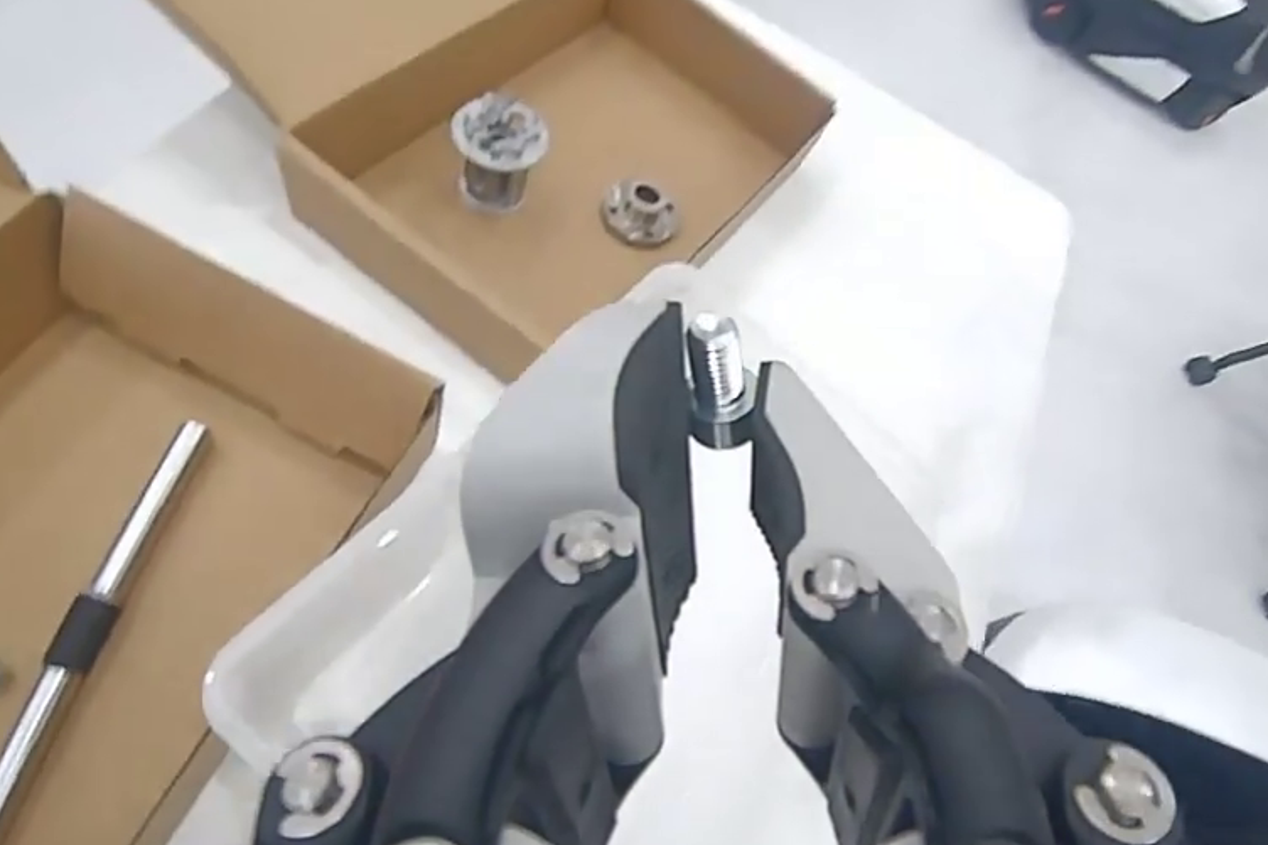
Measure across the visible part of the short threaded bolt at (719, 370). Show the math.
Actual size ~ 2.2 cm
Edges: (715, 316), (725, 449)
Apparent size = sqrt((725 - 715)**2 + (449 - 316)**2) = 133 px
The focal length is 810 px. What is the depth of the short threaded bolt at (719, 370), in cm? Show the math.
Distance = focal length * actual size / apparent size = 810 * 2.2 / 133 = 13.4 cm
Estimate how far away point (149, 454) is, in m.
0.41
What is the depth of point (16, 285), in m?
0.39
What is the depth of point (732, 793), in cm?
41.9
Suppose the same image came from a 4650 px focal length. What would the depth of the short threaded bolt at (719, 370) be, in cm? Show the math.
Distance = focal length * actual size / apparent size = 4650 * 2.2 / 133 = 76.9 cm
